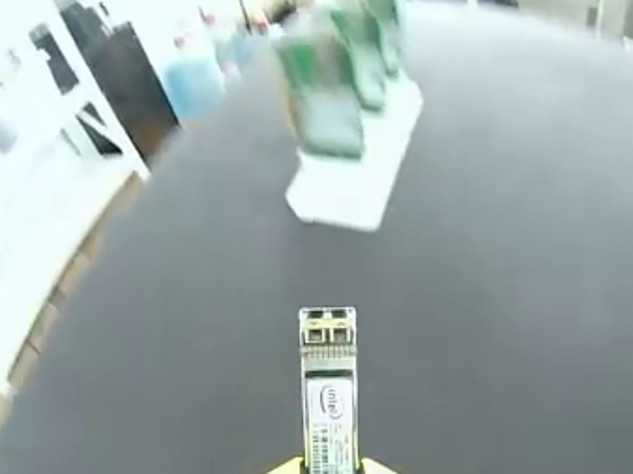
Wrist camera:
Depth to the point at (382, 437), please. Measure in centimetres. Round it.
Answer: It's 23 cm away.
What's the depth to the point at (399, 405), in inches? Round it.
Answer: 9 in or so.
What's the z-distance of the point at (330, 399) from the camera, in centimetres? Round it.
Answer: Somewhere near 10 cm.
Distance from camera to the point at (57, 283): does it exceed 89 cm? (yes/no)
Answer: Yes.
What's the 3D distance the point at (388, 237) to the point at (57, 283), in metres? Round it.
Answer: About 1.58 m, straight-line.
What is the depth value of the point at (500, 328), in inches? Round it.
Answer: The depth is 10 in.
